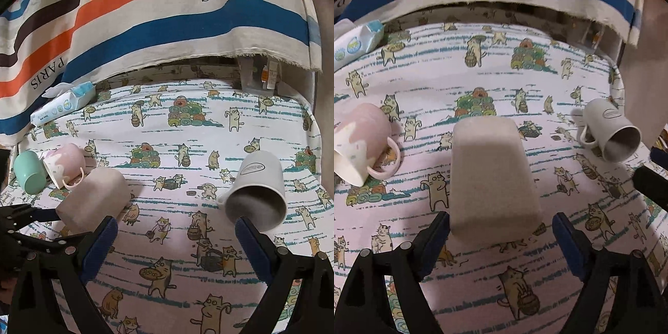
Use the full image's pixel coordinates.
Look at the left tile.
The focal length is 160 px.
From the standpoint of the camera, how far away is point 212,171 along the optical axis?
1.027ft

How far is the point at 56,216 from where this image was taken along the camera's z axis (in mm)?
187

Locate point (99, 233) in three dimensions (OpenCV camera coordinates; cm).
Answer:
(-4.3, 4.1, 8.6)

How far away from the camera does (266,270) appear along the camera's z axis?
5.4 centimetres

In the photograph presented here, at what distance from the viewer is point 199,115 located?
0.981 ft

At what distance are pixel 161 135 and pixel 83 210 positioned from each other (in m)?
0.217

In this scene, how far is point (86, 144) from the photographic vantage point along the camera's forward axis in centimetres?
38.1

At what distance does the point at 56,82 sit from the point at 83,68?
11.9 cm

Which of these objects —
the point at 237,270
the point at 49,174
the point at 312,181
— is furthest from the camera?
the point at 49,174

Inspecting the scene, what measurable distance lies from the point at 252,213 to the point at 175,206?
122 mm

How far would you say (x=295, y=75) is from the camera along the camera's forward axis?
247 millimetres

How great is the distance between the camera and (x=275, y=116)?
0.875 ft

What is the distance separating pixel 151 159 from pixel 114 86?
281 mm

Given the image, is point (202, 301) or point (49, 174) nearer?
point (202, 301)

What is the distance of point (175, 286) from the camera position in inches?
5.35

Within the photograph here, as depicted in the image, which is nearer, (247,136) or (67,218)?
(67,218)

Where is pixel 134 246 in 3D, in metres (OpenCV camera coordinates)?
(-0.045, 0.105, 0.188)

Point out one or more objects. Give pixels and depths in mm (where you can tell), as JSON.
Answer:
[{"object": "grey mug", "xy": [259, 192], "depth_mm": 229}, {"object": "striped cloth", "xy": [125, 33]}]
